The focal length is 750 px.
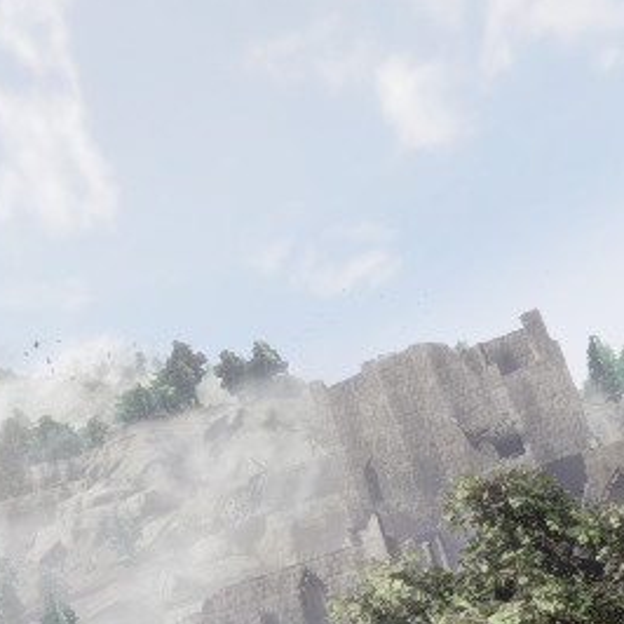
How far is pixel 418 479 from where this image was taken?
61.6 metres

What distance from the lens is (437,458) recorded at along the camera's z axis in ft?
202

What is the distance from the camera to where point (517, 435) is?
56665 mm

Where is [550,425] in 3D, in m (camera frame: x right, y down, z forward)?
(19.20, 9.63, 60.01)

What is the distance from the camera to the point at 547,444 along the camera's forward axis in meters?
59.7

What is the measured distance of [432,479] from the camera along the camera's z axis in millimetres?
61329

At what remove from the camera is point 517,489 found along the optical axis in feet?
32.6

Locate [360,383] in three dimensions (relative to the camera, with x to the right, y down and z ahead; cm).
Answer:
(417, 675, 6499)

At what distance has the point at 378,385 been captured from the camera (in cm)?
6415

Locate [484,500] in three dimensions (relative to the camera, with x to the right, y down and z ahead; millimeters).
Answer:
(2478, 2763, 10434)

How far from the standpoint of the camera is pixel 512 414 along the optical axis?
2108 inches

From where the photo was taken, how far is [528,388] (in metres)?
61.2
